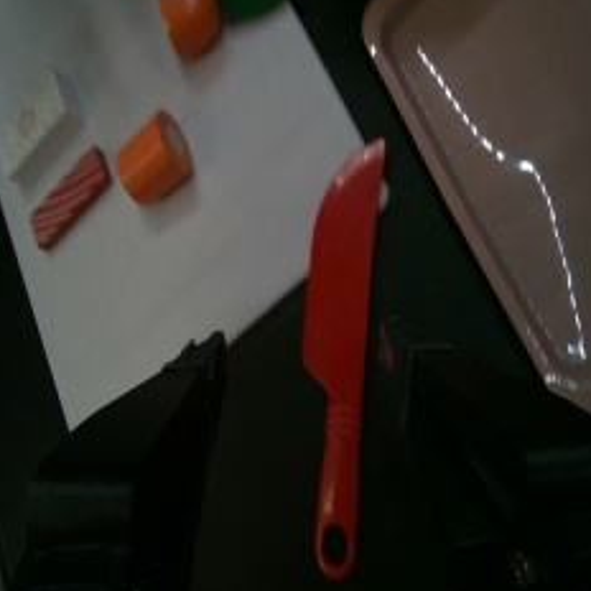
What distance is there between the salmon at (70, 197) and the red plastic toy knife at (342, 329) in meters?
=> 0.233 m
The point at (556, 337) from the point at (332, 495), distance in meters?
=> 0.140 m
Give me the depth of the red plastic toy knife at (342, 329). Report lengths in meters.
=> 0.248 m
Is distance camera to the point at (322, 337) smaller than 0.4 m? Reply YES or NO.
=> YES
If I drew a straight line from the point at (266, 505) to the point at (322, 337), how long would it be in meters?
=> 0.089 m
